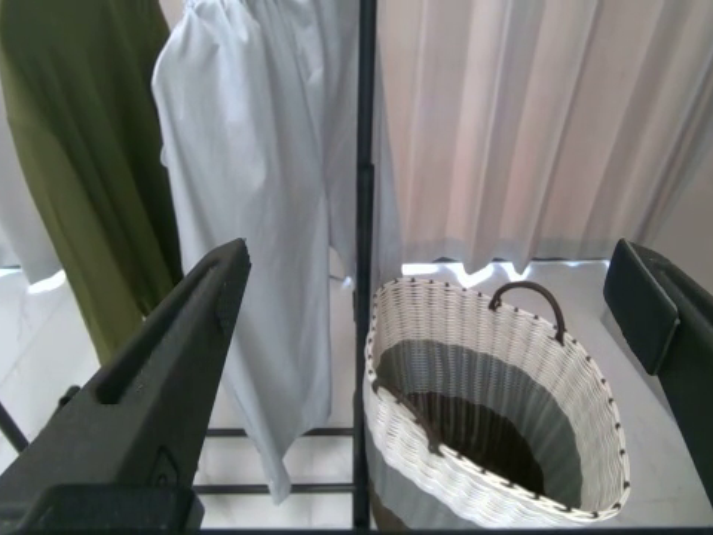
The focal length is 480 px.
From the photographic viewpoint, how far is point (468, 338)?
97.4 centimetres

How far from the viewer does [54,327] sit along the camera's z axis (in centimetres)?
148.4

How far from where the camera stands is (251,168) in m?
0.554

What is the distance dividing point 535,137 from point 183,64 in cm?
119.9

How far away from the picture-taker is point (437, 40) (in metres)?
1.251

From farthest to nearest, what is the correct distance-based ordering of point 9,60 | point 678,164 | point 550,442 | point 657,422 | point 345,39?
point 678,164, point 657,422, point 550,442, point 345,39, point 9,60

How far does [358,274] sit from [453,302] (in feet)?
0.834

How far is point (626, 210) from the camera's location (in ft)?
5.383

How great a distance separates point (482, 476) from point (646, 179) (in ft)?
4.477

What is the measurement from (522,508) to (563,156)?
3.921ft

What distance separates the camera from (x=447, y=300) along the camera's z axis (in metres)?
0.952

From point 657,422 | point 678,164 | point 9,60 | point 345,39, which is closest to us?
point 9,60

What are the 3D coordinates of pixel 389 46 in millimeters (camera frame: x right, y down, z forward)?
(88, -573, 1257)

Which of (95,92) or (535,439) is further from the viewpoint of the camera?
(535,439)

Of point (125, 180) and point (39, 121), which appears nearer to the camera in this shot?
point (39, 121)

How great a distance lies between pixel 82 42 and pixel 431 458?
0.672 m

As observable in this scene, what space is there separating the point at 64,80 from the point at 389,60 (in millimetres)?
894

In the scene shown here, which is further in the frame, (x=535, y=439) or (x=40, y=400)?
(x=40, y=400)

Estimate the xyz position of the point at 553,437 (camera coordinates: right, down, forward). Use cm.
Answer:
(37.2, 32.2, 89.0)

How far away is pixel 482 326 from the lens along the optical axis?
3.074 feet

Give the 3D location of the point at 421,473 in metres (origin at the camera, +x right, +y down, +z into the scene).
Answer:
(0.095, 0.301, 0.703)

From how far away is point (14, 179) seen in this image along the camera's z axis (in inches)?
58.21

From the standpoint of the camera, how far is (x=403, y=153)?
1.436 metres
